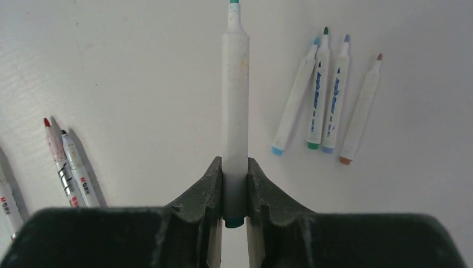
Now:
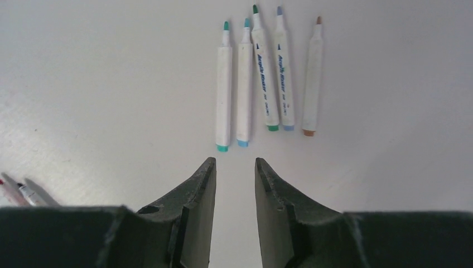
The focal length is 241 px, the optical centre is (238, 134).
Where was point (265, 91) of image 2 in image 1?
[315, 108]
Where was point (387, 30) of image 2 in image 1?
[439, 83]
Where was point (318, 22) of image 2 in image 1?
[379, 58]
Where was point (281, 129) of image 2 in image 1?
[320, 150]
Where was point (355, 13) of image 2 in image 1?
[413, 59]
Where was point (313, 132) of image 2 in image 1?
[350, 161]
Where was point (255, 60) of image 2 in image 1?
[314, 77]
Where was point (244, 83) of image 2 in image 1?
[298, 95]
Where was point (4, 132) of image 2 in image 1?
[68, 78]
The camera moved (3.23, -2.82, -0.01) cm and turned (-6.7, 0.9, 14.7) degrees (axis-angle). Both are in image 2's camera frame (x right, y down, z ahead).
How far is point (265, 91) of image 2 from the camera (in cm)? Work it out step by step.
Same point in image 1: (315, 108)
Lens distortion: small
Corrected for the turn = (315, 108) rotated by (6.7, -0.9, -14.7) degrees = (300, 61)
Shift in x = 300 - 265 = 35 px
Pixels from centre = 300 - 238 = 62 px
Depth = (focal length * move right - pixels from centre * move ahead) / shift = (241 * 3.23 - 62 * (-0.01)) / 35 = (778.43 - (-0.62)) / 35 = 779.05 / 35 = 22.3 cm
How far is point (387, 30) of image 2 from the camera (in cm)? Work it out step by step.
Same point in image 1: (439, 83)
Lens distortion: small
Corrected for the turn = (439, 83) rotated by (6.7, -0.9, -14.7) degrees = (418, 3)
Shift in x = 418 - 387 = 31 px
Pixels from centre = 418 - 238 = 180 px
Depth = (focal length * move right - pixels from centre * move ahead) / shift = (241 * 3.23 - 180 * (-0.01)) / 31 = (778.43 - (-1.8)) / 31 = 780.23 / 31 = 25.2 cm
